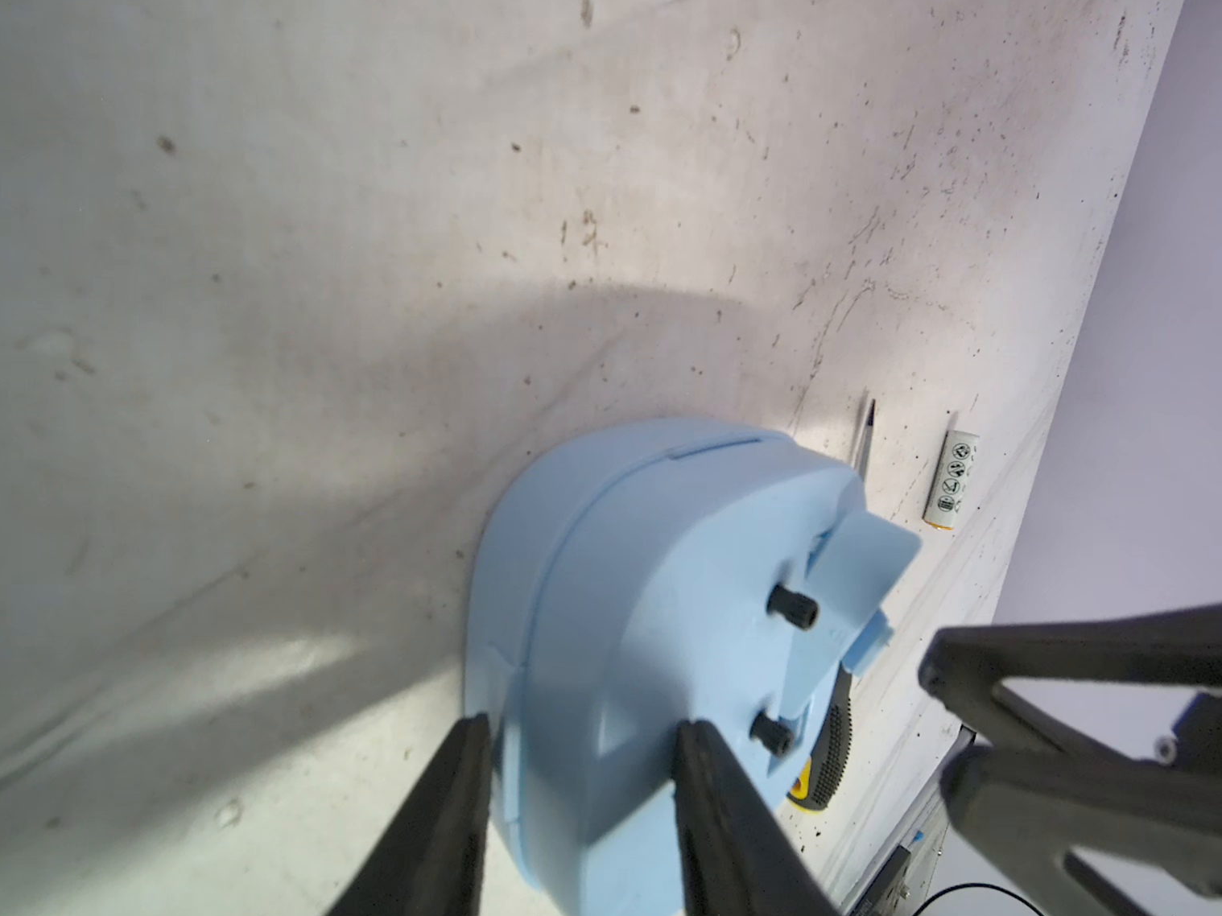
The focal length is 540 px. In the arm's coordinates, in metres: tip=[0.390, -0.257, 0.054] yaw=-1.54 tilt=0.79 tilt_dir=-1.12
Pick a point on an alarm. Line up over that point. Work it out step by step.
Alarm: pixel (626, 568)
Spot straight below the gripper: (591, 750)
Error right in the image ≈ -0.001 m
Error up in the image ≈ 0.035 m
Image right, in the arm's axes = (cos(yaw), sin(yaw)) = (cos(-1.54), sin(-1.54)) = (0.031, -1.000)
Image up, in the arm's axes = (-sin(yaw), cos(yaw)) = (1.000, 0.031)
Move = error right × image right + error up × image up = -0.001 × (0.031, -1.000) + 0.035 × (1.000, 0.031) = (0.035, 0.002) m
Target = tip + move = (0.390, -0.257) + (0.035, 0.002) = (0.425, -0.255) m
Distance to move = √(0.035² + 0.002²) = 0.035 m
Lined up already (within 0.02 m)? 0.035 ≥ 0.02, so no
